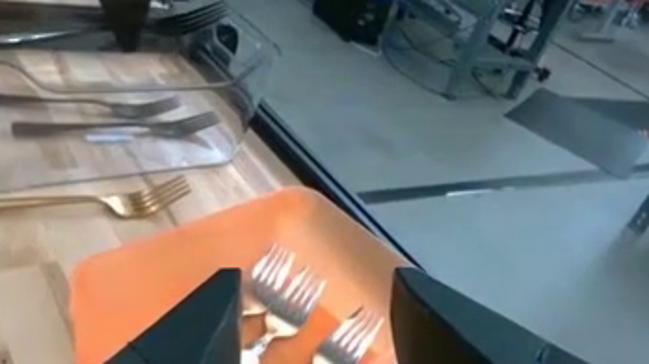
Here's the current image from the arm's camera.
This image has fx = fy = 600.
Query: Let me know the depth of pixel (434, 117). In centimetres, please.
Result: 311 centimeters
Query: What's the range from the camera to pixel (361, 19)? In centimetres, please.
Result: 356 centimeters
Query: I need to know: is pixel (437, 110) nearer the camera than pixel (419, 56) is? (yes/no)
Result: Yes
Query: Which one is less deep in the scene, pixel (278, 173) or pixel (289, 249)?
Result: Pixel (289, 249)
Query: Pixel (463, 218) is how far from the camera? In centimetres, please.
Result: 236 centimeters
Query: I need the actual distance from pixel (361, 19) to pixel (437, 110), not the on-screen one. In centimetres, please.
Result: 76 centimeters
